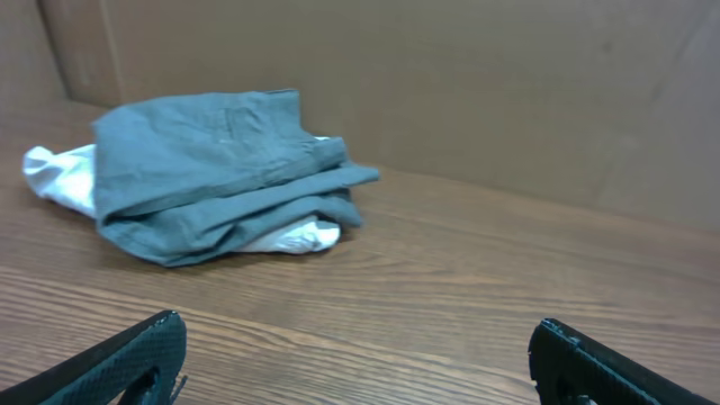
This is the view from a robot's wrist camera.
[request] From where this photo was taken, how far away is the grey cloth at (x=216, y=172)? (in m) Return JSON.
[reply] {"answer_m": 0.362}
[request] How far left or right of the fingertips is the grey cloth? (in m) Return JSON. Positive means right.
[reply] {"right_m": -0.144}
